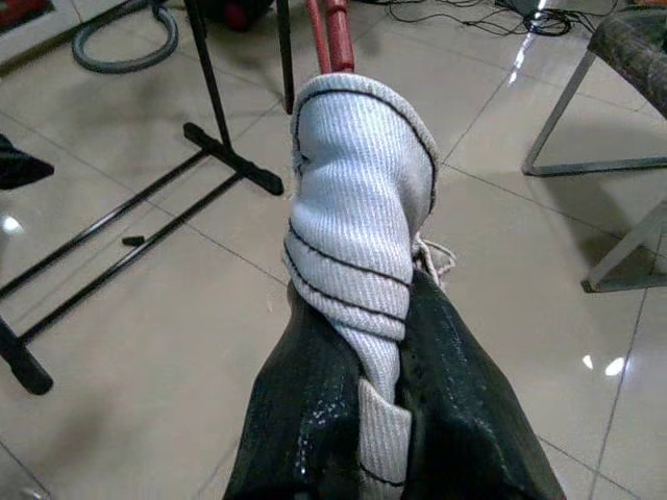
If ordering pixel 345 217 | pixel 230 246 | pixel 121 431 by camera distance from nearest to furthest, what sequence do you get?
pixel 345 217 → pixel 121 431 → pixel 230 246

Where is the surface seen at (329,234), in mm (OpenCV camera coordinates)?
(-1, -2, 66)

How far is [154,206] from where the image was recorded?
1.12 metres

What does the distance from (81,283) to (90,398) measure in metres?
0.29

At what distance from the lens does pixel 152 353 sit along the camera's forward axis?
2.903 ft

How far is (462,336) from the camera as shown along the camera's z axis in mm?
65

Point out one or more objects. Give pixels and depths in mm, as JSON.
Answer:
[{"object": "garment", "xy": [360, 208], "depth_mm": 66}]

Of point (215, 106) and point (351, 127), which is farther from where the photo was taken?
point (215, 106)

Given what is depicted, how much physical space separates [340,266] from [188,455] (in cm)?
85.8

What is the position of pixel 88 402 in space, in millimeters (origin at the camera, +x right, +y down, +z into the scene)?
(-492, 312, 839)

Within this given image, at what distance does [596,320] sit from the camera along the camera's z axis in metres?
0.91

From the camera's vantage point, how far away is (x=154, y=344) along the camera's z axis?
0.90 metres

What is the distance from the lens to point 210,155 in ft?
4.00

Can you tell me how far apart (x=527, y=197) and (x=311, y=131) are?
1159 mm

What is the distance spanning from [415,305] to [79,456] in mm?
953

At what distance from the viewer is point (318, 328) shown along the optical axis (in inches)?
2.50

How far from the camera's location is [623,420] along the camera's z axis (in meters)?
0.80

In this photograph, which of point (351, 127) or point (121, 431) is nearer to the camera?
point (351, 127)
